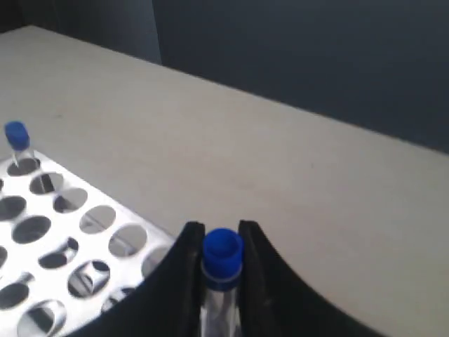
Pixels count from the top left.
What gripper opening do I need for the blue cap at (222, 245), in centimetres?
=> Probably around 1.1 centimetres.
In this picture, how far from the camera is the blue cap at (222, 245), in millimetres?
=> It's roughly 98 millimetres from the lens.
